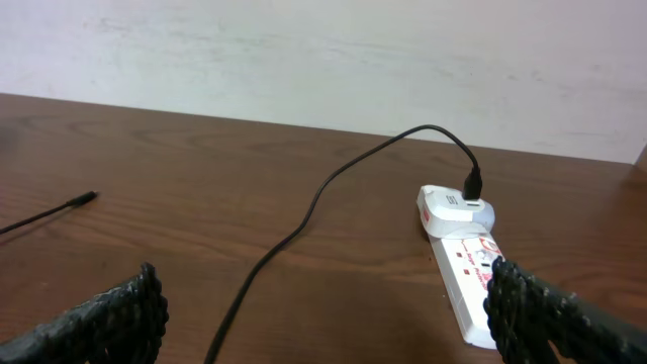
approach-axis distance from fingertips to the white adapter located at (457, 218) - 0.209 metres
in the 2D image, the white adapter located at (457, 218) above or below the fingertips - above
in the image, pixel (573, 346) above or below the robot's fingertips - below
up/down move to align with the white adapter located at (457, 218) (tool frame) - 0.098 metres down
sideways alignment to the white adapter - 0.134 metres to the right
